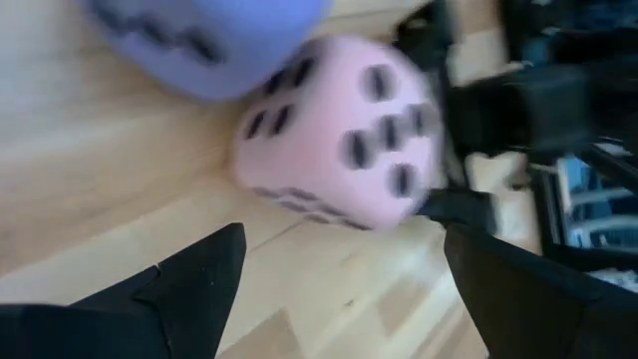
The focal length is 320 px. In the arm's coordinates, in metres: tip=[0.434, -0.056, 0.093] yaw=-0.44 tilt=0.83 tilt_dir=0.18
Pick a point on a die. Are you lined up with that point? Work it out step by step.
Die: pixel (340, 136)
Going straight down, the gripper lands at: (222, 228)
Error right in the image ≈ 0.015 m
Error up in the image ≈ 0.041 m
Image right, in the arm's axes = (cos(yaw), sin(yaw)) = (cos(-0.44), sin(-0.44)) = (0.905, -0.426)
Image up, in the arm's axes = (-sin(yaw), cos(yaw)) = (0.426, 0.905)
Move = error right * image right + error up * image up = 0.015 * (0.905, -0.426) + 0.041 * (0.426, 0.905) = (0.031, 0.031) m
Goal = tip + move = (0.434, -0.056) + (0.031, 0.031) = (0.465, -0.025) m
Distance to move = sqrt(0.031^2 + 0.031^2) = 0.044 m
Lined up (within 0.02 m)? 0.044 >= 0.02, so no
